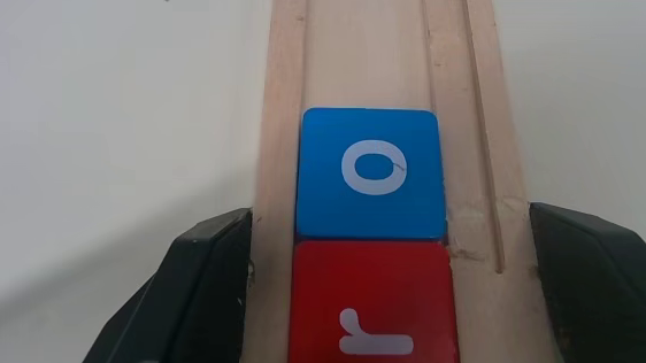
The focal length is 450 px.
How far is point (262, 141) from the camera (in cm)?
11.0
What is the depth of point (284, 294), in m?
0.093
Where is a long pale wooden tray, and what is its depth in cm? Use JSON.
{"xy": [383, 15], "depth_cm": 12.9}
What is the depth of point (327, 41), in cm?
12.5
